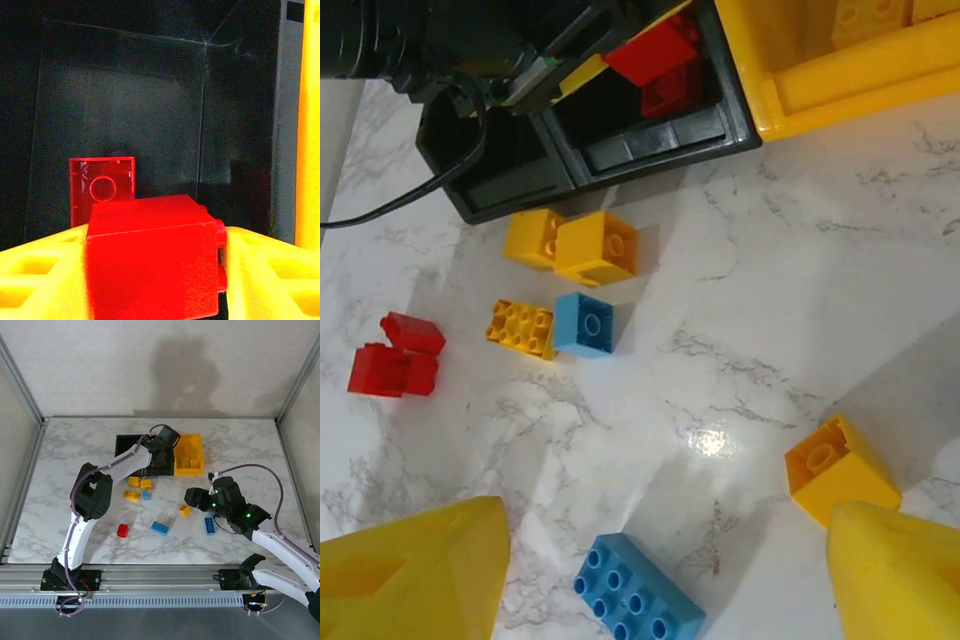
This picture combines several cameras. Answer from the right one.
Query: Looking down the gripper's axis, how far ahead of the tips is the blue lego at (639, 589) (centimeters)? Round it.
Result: 10 centimeters
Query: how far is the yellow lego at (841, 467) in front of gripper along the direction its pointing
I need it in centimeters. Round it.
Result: 9 centimeters
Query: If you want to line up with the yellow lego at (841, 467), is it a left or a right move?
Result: right
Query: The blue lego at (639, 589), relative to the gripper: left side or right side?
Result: left
